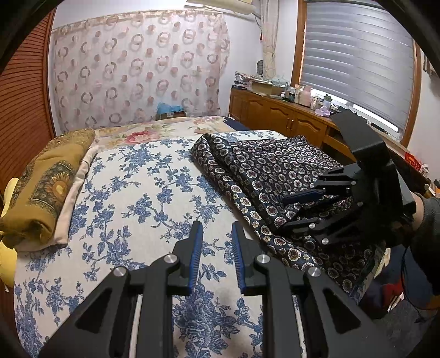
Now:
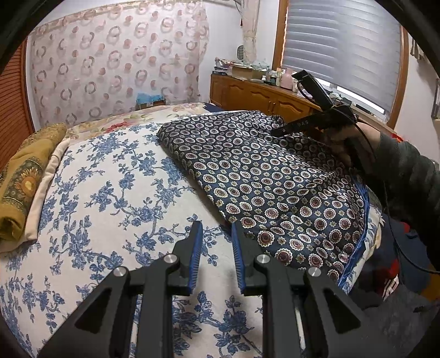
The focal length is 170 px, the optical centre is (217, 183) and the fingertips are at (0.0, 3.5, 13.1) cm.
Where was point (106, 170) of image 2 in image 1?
[141, 183]
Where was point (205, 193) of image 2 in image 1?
[241, 214]
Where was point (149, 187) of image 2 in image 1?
[188, 203]
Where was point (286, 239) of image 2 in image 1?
[309, 256]
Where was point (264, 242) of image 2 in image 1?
[293, 257]
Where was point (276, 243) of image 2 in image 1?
[301, 258]
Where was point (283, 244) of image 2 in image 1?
[308, 259]
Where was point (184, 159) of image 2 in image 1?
[221, 180]
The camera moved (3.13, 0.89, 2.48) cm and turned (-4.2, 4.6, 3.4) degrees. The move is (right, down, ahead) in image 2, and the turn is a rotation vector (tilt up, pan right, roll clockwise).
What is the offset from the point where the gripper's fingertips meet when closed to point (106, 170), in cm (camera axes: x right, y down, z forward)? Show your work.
In image 1: (141, 183)
Lens distortion: too large to triangulate
Estimated depth ~ 23.3 cm
Right of the camera ~ -18.2 cm
Down from the camera ~ -2.0 cm
From the fingertips = (right, down, depth) - fingertips = (-18.2, -2.0, 23.3) - (0.0, 3.5, 13.1) = (-18.2, -5.5, 10.2) cm
Would closing now pinch that exact spot? no
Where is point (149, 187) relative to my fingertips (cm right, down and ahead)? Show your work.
In image 1: (188, 203)
Lens distortion: too large to triangulate
Estimated depth ~ 21.4 cm
Right of the camera ~ -9.2 cm
Down from the camera ~ 0.6 cm
From the fingertips = (right, down, depth) - fingertips = (-9.2, 0.6, 21.4) - (0.0, 3.5, 13.1) = (-9.2, -2.9, 8.3) cm
Would closing now pinch that exact spot? no
